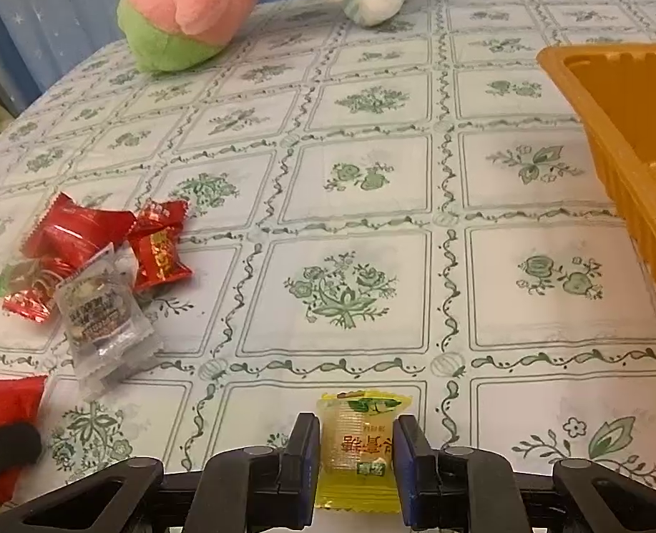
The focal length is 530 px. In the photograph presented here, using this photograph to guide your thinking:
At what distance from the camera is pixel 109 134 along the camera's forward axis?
44.4cm

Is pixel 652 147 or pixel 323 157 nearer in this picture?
pixel 652 147

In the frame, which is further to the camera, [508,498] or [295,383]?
[295,383]

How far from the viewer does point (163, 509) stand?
8.3 cm

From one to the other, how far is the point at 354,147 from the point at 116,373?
0.193 meters

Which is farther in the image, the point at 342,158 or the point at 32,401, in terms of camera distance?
the point at 342,158

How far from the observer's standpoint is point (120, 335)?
0.755 ft

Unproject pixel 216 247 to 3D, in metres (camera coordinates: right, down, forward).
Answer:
(-0.061, -0.011, 0.291)

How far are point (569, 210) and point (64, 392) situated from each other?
267 mm

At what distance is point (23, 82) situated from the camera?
1.213 meters

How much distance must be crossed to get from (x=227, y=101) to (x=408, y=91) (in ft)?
0.498

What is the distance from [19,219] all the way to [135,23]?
0.226 m

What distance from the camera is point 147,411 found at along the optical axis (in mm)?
219

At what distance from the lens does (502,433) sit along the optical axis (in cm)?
17.5

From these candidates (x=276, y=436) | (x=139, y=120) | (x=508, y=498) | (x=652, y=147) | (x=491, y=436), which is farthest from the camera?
(x=139, y=120)

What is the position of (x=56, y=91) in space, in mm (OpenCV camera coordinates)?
(-358, -234, 616)

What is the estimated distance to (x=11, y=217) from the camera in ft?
1.273

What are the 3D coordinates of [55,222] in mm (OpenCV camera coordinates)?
(-170, -29, 303)

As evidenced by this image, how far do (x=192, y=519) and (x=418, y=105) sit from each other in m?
0.326

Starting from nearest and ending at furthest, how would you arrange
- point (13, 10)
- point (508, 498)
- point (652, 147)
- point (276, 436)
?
1. point (508, 498)
2. point (276, 436)
3. point (652, 147)
4. point (13, 10)

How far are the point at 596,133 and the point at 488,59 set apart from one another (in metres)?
0.226

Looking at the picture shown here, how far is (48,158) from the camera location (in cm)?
44.7

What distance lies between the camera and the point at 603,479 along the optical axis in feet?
0.250
